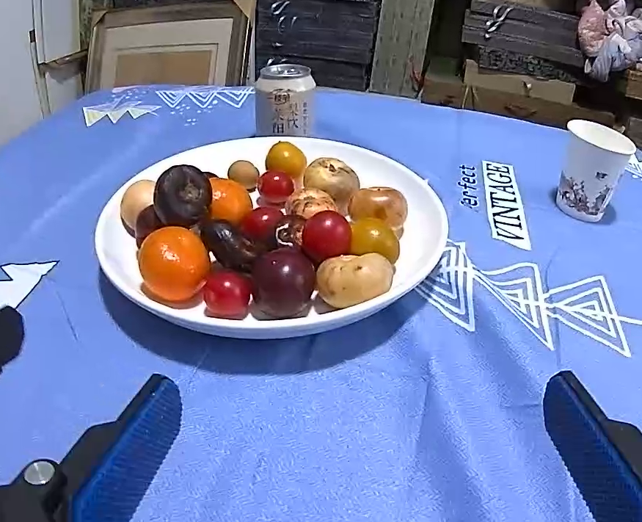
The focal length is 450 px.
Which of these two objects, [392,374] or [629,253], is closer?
[392,374]

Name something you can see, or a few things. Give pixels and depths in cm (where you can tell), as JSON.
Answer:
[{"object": "paper cup", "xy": [593, 169], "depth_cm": 35.4}, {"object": "worktop", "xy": [361, 483], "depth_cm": 19.5}, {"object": "drink can", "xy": [285, 100], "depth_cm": 43.9}, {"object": "white plate", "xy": [118, 263]}]

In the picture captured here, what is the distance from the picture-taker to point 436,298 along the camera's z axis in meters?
0.30

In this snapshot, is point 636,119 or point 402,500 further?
point 636,119

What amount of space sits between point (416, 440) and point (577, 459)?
13.8cm

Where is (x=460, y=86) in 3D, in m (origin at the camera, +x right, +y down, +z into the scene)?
(0.422, -0.539, 1.268)

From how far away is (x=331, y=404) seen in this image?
0.762ft

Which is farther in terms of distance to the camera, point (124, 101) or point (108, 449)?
point (124, 101)

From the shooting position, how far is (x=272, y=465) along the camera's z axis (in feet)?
0.66

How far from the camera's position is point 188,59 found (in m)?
1.32

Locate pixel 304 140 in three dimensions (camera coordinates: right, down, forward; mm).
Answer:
(-17, -116, 425)

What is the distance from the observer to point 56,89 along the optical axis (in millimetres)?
1365

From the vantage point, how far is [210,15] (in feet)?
4.13

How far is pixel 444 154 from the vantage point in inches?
19.31

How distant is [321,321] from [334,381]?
0.04 m

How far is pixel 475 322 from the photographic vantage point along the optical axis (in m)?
0.28

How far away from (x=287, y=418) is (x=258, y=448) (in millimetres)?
23

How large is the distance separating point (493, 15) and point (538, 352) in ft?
4.02
